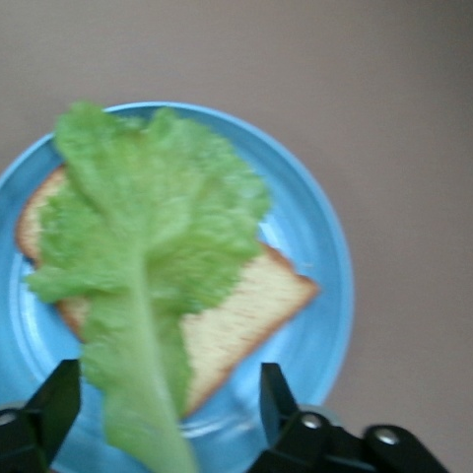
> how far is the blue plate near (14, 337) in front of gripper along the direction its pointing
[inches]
approx. 1 inch
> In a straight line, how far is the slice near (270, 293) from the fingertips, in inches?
approx. 3 inches
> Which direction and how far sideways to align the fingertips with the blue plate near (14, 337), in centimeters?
left: 8 centimeters
